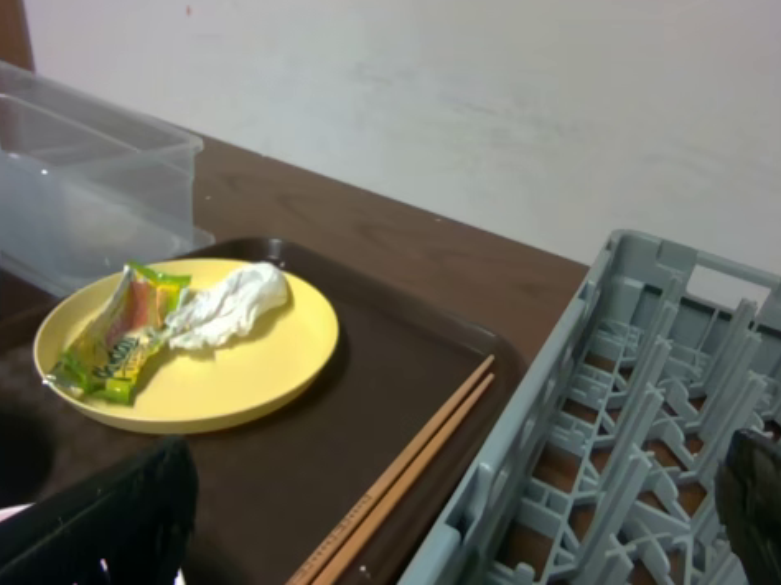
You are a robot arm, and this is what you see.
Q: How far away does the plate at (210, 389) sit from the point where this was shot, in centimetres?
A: 33.3 cm
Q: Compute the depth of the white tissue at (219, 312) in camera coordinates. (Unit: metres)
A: 0.377 m
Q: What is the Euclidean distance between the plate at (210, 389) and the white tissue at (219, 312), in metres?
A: 0.066 m
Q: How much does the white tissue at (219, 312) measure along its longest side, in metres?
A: 0.096 m
